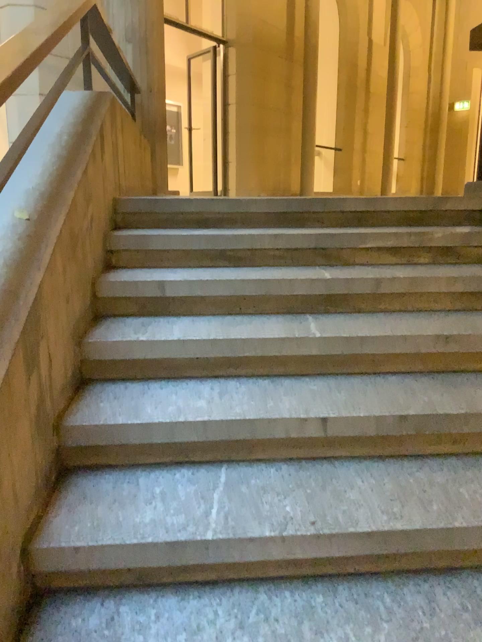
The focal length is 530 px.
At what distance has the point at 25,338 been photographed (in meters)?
1.26

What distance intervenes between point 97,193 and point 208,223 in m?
0.61

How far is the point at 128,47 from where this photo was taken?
13.0 feet

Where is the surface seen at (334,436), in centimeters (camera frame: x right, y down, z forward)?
(28, 36, 158)

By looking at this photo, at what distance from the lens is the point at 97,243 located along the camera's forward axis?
7.11 ft

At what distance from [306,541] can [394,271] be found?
4.62ft

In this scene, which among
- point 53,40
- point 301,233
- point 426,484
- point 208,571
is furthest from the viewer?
point 301,233

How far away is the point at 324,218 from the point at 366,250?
341mm

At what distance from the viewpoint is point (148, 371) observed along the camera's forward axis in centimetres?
182

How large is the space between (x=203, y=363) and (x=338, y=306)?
2.18 feet

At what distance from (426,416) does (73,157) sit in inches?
61.0

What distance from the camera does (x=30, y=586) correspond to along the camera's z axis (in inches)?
49.3

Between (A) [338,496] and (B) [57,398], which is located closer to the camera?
(A) [338,496]

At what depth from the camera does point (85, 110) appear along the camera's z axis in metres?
2.43

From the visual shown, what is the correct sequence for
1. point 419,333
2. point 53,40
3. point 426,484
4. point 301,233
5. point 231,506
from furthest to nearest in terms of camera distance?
point 301,233
point 419,333
point 53,40
point 426,484
point 231,506

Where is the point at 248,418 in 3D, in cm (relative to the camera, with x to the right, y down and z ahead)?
(3, 31, 157)

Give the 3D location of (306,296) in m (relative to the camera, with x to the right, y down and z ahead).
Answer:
(0.27, -0.07, 2.18)

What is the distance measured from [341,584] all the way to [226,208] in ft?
6.06

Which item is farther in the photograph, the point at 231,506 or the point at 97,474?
the point at 97,474

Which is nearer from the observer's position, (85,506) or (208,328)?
(85,506)

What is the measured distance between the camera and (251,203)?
271cm

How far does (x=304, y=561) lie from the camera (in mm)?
1284

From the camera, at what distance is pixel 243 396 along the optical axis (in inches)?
68.0
